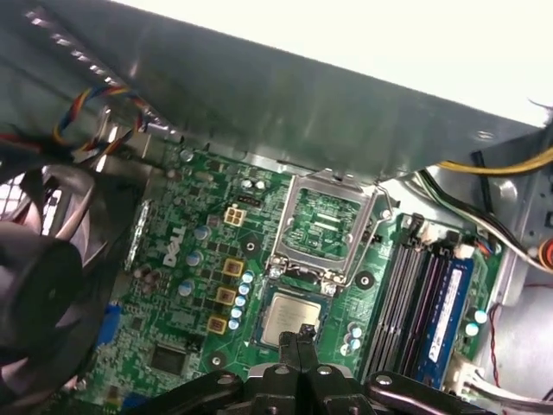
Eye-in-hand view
Along the camera's viewing axis, pixel (x=366, y=136) is 0.12 metres out.
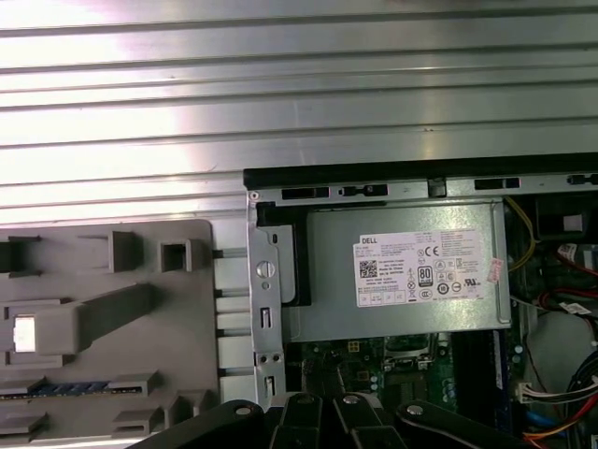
Along the camera's viewing axis, pixel (x=407, y=170) is 0.21 metres out.
